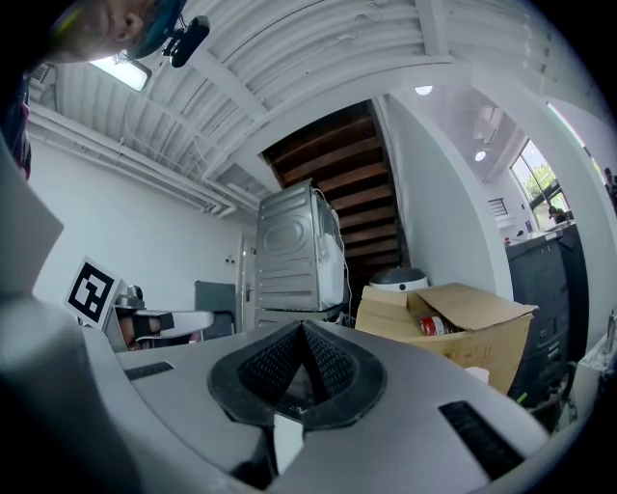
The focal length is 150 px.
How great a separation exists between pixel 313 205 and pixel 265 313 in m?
0.744

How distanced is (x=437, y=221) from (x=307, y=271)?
98.1cm

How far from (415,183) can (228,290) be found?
259.0 centimetres

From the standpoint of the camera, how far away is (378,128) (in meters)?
1.086

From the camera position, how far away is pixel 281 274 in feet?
2.808

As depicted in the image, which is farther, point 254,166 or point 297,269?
point 254,166

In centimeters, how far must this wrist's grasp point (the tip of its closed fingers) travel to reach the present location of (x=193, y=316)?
14.1

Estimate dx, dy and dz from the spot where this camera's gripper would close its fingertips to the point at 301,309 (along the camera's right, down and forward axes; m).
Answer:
(-0.030, 0.284, 0.643)

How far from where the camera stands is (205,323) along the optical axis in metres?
0.150

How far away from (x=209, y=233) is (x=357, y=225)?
219.9 cm

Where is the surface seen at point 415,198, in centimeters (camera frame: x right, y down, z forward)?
(103.5, -46.5, 117.8)

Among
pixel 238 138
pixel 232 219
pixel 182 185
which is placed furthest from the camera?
pixel 232 219

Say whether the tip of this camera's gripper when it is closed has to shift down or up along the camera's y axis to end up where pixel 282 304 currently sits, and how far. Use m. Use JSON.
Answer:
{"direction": "down", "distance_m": 0.281}

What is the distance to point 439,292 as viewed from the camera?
55.3 centimetres

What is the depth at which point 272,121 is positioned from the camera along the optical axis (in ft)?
3.364

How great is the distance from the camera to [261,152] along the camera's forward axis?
4.619 ft

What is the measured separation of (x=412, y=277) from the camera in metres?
1.031

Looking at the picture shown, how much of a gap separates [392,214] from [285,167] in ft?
4.633

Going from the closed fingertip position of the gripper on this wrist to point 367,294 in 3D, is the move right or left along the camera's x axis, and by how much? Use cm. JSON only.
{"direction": "right", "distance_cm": 35.1}

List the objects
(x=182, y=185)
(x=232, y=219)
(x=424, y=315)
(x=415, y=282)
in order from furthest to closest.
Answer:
1. (x=232, y=219)
2. (x=182, y=185)
3. (x=415, y=282)
4. (x=424, y=315)

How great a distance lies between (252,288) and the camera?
8.039ft

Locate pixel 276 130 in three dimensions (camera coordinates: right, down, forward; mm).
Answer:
(-293, -1066, 1120)

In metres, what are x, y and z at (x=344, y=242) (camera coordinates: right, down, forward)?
(0.523, -0.058, 2.054)

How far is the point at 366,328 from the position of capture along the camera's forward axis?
420 millimetres

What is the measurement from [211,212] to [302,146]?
166.8 cm

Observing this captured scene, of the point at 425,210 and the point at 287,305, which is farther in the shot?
the point at 425,210

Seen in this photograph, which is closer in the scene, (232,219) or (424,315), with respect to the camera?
(424,315)
